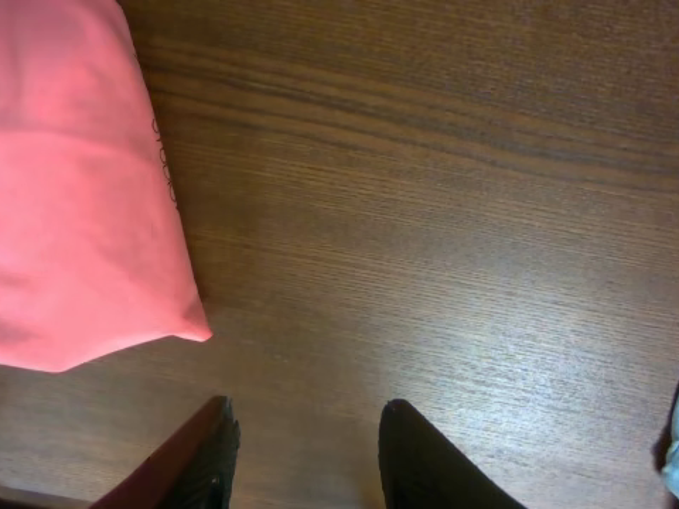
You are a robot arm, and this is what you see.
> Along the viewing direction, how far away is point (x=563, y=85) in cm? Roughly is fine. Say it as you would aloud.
Twenty-four centimetres
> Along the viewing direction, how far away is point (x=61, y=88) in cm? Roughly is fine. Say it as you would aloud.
Twenty-one centimetres
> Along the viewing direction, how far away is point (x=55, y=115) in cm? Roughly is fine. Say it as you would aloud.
Twenty-one centimetres
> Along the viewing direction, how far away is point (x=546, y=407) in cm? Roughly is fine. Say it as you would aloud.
Thirty-one centimetres
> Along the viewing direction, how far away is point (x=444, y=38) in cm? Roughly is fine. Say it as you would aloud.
Twenty-four centimetres
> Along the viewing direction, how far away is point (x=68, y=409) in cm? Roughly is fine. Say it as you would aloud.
Thirty-one centimetres
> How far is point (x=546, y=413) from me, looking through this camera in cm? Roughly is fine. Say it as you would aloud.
Thirty-one centimetres
